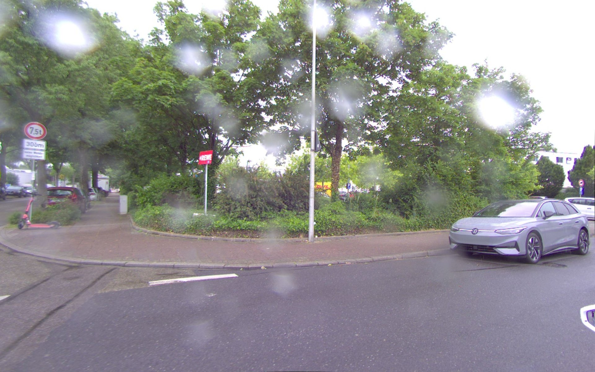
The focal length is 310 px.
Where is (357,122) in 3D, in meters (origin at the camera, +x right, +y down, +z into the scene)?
(3.01, -3.28, 15.93)

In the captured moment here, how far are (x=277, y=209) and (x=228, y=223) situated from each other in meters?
1.97

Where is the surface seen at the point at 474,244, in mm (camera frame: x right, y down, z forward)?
(4342, 1342, 7591)

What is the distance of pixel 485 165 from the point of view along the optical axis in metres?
15.4

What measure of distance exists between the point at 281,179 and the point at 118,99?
6061 mm

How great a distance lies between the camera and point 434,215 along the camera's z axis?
12245 mm

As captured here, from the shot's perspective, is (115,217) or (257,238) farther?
(115,217)

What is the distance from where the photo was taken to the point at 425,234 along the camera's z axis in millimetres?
10572

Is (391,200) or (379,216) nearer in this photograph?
(379,216)

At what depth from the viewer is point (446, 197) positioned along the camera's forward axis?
12613mm

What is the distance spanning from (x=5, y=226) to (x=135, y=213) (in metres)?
3.81

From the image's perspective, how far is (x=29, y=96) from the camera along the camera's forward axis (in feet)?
32.7

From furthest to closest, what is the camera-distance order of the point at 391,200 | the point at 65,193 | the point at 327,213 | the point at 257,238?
1. the point at 65,193
2. the point at 391,200
3. the point at 327,213
4. the point at 257,238

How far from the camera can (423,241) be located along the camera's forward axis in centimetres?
944

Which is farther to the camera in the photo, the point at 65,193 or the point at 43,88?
the point at 65,193

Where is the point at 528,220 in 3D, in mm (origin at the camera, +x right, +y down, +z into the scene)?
(5518, 755, 7356)

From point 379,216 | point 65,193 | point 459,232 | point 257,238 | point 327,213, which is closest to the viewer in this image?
point 459,232

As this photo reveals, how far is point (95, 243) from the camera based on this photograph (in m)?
7.66

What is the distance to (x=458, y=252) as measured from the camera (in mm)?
8165

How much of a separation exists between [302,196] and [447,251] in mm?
5211

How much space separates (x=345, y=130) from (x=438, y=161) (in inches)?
258

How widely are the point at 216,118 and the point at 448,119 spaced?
33.1 ft

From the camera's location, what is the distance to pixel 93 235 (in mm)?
8633
